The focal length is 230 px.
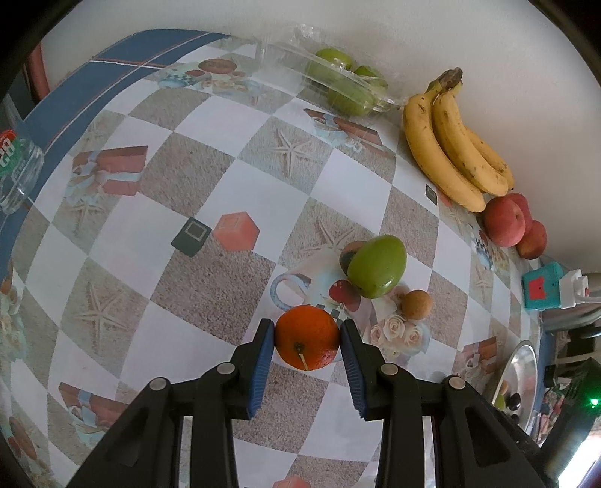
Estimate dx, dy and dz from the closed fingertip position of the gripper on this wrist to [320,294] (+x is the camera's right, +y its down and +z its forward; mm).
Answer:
(11, -14, 28)

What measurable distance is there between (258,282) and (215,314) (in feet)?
0.11

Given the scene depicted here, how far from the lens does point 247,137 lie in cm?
16.9

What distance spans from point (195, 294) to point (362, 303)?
0.12 m

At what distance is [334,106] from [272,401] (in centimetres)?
28.3

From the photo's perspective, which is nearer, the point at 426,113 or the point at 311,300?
the point at 311,300

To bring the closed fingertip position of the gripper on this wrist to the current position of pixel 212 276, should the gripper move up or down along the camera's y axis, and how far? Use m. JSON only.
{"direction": "up", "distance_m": 0.027}

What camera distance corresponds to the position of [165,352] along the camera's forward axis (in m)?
0.12

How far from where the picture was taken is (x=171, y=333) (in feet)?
0.40

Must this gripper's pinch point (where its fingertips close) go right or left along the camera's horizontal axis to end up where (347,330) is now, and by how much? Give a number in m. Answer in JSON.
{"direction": "right", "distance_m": 0.020}

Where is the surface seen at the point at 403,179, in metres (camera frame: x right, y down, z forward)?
(0.103, -0.088, 0.213)

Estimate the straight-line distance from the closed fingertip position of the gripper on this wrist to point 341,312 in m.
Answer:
0.04

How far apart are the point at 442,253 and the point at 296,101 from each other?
0.22m

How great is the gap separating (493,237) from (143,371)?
40.7 cm

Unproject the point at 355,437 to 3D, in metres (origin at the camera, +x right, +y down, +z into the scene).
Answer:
(0.039, 0.133, 0.137)

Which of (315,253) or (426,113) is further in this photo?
(426,113)

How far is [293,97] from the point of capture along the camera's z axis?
205 mm

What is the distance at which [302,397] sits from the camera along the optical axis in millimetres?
136

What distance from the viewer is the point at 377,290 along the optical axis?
14.4 cm

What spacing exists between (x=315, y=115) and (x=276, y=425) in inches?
10.78

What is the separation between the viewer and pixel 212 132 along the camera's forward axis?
0.16 meters

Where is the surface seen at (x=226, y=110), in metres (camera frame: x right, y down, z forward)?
(-0.072, -0.142, 0.169)

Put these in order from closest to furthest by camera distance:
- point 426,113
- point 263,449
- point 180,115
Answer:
point 263,449, point 180,115, point 426,113

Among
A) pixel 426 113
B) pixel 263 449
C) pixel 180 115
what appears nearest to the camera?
pixel 263 449

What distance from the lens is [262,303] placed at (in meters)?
0.14

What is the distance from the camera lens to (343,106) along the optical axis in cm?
20.7

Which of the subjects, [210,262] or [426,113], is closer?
[210,262]
